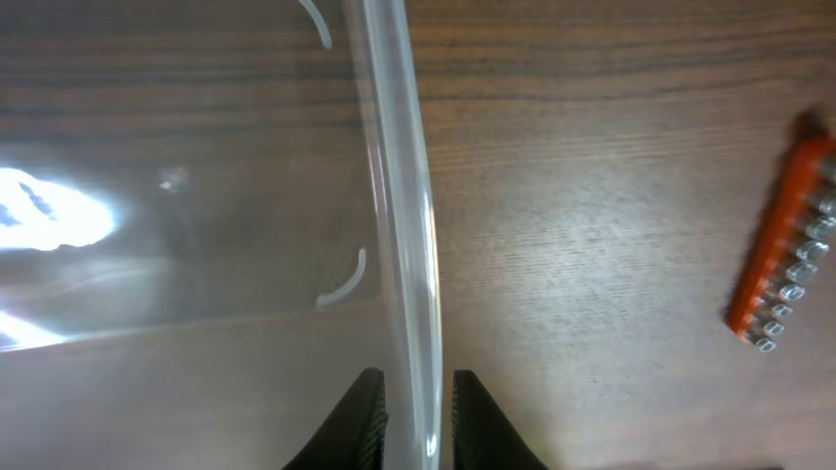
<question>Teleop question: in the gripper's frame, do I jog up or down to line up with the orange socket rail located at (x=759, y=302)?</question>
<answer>Down</answer>
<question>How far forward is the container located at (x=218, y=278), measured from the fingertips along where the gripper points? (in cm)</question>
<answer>10.8 centimetres</answer>
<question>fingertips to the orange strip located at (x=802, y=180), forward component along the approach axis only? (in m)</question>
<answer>0.122 metres</answer>
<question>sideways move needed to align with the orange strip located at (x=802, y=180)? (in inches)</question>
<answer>Right by 7.3 inches</answer>
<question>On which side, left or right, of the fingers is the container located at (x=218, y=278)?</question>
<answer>Left</answer>
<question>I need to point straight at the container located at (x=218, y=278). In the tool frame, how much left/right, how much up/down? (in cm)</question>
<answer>Left by 9.7 centimetres, down by 3.6 centimetres</answer>
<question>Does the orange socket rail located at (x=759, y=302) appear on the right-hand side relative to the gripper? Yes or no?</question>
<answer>Yes</answer>
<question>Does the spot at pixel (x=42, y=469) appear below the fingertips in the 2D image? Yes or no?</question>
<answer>Yes</answer>
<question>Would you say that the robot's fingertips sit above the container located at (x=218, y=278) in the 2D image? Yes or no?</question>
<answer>No</answer>
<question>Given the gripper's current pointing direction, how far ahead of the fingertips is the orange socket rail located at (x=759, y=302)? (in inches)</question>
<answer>5.0 inches</answer>
